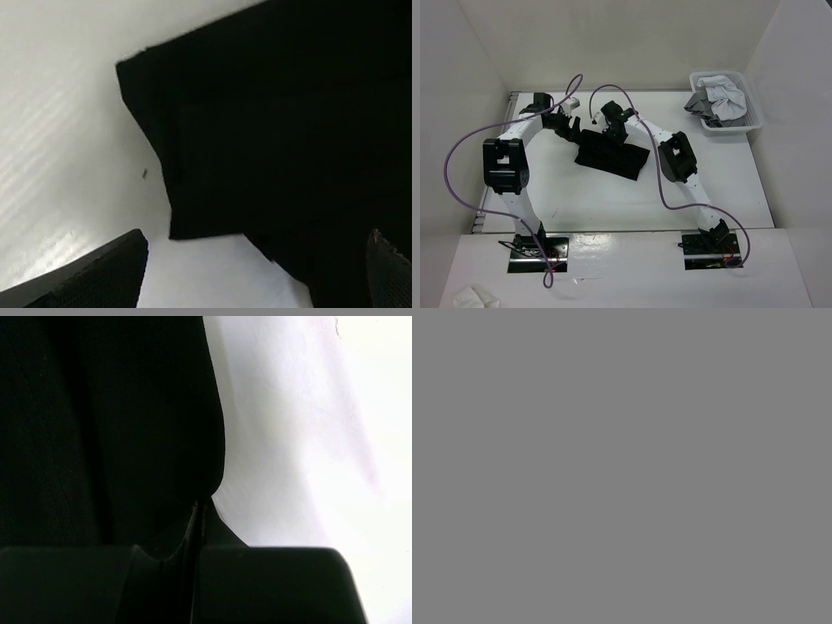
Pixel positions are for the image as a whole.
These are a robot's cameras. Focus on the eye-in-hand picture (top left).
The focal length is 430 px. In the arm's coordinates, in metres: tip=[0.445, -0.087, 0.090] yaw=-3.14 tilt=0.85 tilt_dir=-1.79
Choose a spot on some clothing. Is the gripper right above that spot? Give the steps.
Clothing: pixel (358, 121)
Spot straight below the gripper: (226, 215)
Offset right in the image ≈ 0.071 m
Offset up in the image ≈ 0.049 m
Image right, in the arm's axes = (cos(yaw), sin(yaw)) = (cos(-3.14), sin(-3.14)) = (-1.000, -0.002)
Image up, in the arm's axes = (-sin(yaw), cos(yaw)) = (0.002, -1.000)
Move = offset right × image right + offset up × image up = 0.071 × (-1.000, -0.002) + 0.049 × (0.002, -1.000) = (-0.071, -0.049) m
New position = tip + move = (0.445, -0.087) + (-0.071, -0.049) = (0.374, -0.136) m
Distance to move = √((-0.071)² + (-0.049)²) = 0.086 m
Lined up (within 0.02 m)? 0.086 ≥ 0.02, so no
